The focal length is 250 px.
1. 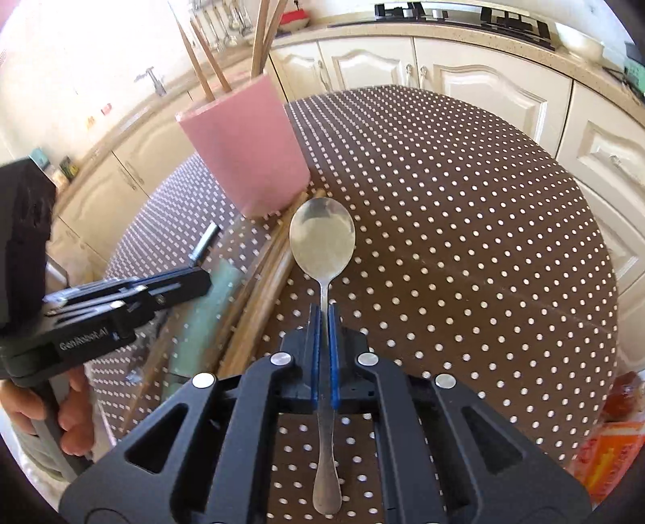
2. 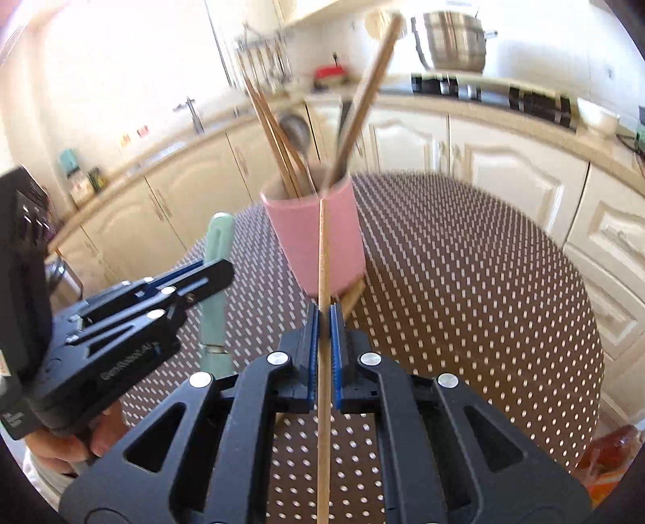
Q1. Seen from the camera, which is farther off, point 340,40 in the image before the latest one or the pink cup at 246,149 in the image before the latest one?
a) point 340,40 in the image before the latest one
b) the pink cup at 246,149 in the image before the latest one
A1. a) point 340,40 in the image before the latest one

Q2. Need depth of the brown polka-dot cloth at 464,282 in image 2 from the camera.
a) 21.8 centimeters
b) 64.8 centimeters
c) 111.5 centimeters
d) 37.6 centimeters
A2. a) 21.8 centimeters

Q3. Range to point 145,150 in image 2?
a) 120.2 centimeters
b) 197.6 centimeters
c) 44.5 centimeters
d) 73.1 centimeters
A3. a) 120.2 centimeters

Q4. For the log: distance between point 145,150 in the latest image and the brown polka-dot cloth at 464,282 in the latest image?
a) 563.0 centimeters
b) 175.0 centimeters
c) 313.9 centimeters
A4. b) 175.0 centimeters

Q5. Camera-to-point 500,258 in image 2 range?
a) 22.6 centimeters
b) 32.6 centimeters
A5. a) 22.6 centimeters

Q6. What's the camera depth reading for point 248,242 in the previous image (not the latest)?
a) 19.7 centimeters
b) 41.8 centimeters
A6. a) 19.7 centimeters

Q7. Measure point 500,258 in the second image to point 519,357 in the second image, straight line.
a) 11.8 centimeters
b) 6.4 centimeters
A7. a) 11.8 centimeters

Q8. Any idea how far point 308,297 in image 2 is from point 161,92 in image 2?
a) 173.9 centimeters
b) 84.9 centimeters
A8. a) 173.9 centimeters

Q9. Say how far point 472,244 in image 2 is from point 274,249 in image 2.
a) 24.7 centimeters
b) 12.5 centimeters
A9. a) 24.7 centimeters

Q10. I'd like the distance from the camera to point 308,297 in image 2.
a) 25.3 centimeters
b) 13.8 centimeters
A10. a) 25.3 centimeters

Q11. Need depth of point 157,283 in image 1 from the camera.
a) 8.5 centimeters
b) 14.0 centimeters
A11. b) 14.0 centimeters

